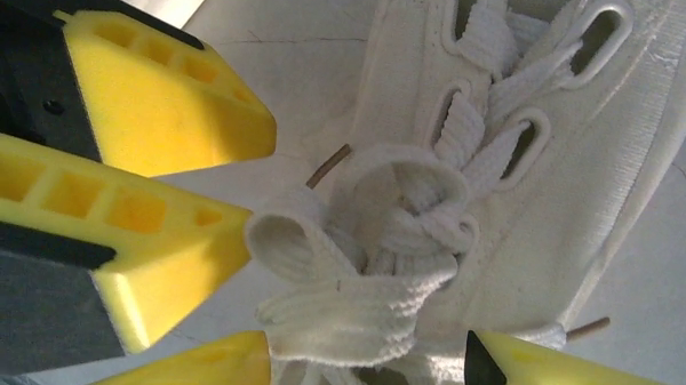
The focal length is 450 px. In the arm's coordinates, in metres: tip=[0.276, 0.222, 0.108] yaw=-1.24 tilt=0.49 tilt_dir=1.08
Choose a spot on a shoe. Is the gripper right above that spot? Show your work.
Shoe: at (492, 189)
Where the gripper would land: (367, 354)
Gap right in the image ≈ 0.021 m
Gap up in the image ≈ 0.032 m
Image right, in the arm's axes = (cos(yaw), sin(yaw)) = (cos(-1.24), sin(-1.24)) = (0.325, -0.946)
Image up, in the arm's axes = (-sin(yaw), cos(yaw)) = (0.946, 0.325)
Move = gap right · image right + gap up · image up = 0.021 · (0.325, -0.946) + 0.032 · (0.946, 0.325) = (0.037, -0.009) m
Goal = tip + move = (0.276, 0.222) + (0.037, -0.009) = (0.313, 0.213) m
Distance to move = √(0.037² + (-0.009)²) = 0.038 m
Lined up (within 0.02 m)? 0.038 ≥ 0.02, so no
